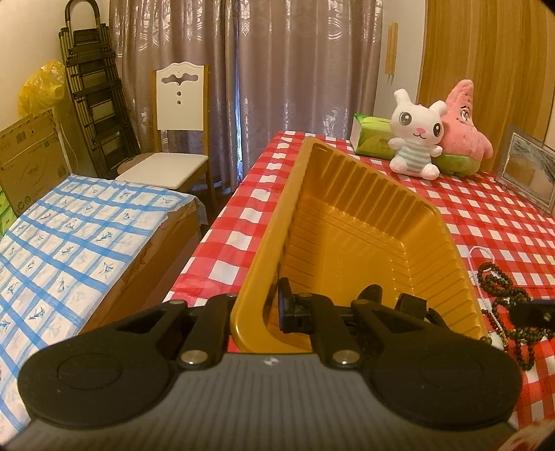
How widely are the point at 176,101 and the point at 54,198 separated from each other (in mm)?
836

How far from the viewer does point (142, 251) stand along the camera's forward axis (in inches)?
27.38

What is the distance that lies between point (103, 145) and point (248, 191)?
5.838ft

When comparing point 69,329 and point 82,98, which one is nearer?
point 69,329

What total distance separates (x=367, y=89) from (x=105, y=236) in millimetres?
1421

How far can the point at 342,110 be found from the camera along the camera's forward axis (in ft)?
4.466

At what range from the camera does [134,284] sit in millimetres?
665

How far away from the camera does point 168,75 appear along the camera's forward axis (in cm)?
120.7

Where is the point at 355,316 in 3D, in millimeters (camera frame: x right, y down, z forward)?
(30, 34, 83)

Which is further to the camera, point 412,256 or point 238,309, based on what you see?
point 412,256

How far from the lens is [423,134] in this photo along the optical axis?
44.3 centimetres

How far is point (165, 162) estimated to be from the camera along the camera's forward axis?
1.320 meters

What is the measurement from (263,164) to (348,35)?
1144mm

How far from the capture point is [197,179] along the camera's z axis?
132.1cm

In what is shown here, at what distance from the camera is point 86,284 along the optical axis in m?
0.557

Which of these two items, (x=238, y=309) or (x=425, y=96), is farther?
(x=425, y=96)

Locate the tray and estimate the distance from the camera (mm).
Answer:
(364, 222), 327 mm

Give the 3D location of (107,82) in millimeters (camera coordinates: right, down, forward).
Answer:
(-1259, -1061, 1488)
